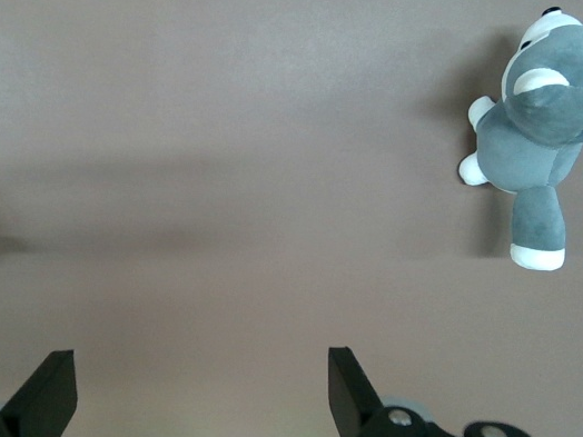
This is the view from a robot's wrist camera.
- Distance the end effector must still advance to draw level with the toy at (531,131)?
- roughly 28.3 cm
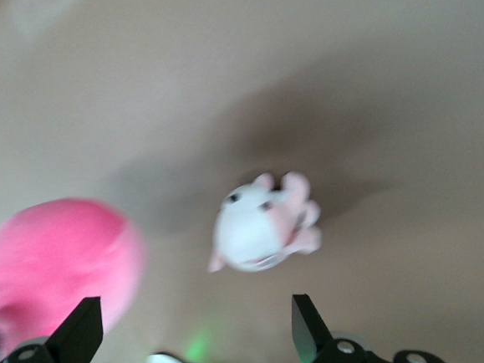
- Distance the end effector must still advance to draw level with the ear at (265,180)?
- roughly 35.6 cm
